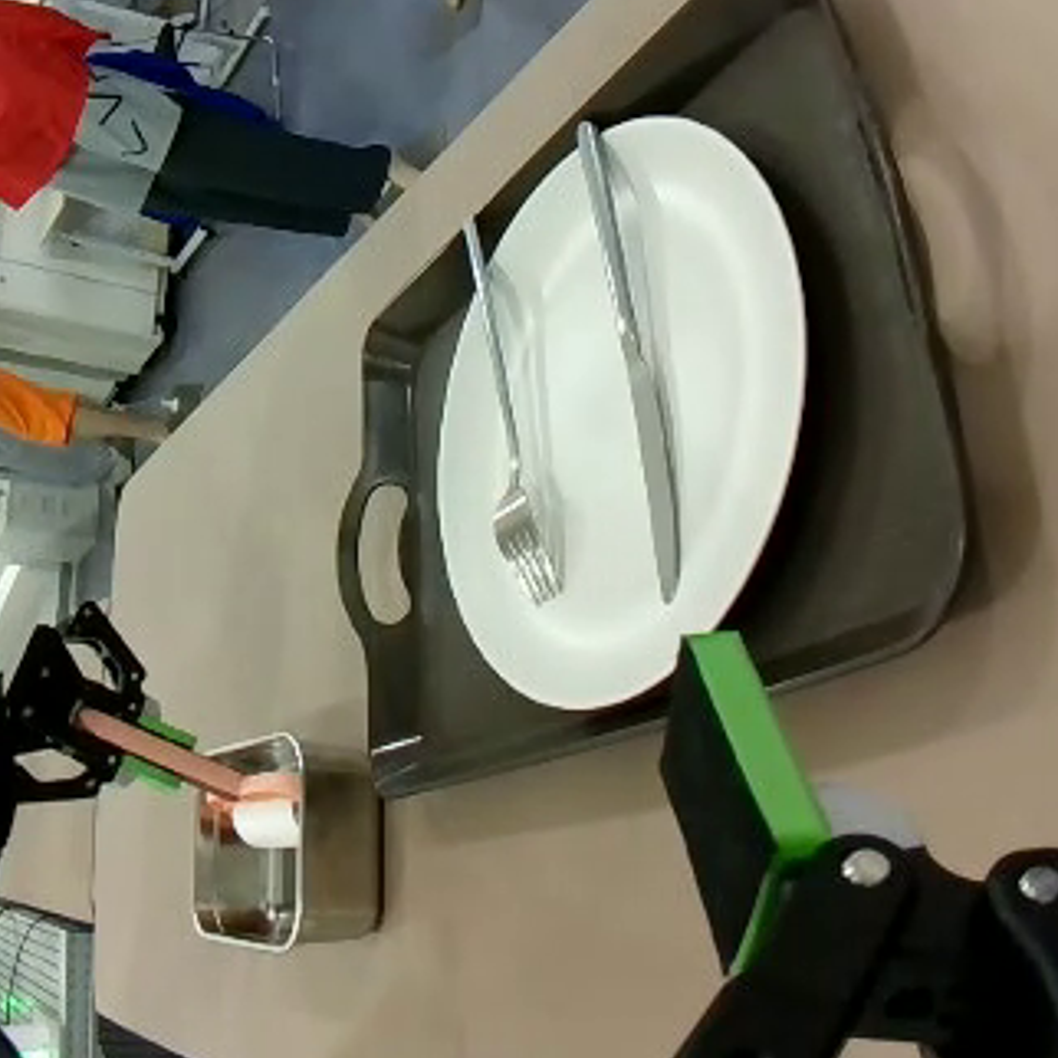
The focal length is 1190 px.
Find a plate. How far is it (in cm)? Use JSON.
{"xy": [704, 234], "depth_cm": 47.2}
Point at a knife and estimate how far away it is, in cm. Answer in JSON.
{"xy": [645, 402], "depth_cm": 48.3}
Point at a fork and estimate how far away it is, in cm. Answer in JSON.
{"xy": [514, 524], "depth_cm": 54.3}
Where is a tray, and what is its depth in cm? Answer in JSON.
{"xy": [859, 573], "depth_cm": 37.8}
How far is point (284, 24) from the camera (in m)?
4.24
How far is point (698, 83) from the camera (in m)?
0.51
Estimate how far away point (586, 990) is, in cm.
45.9
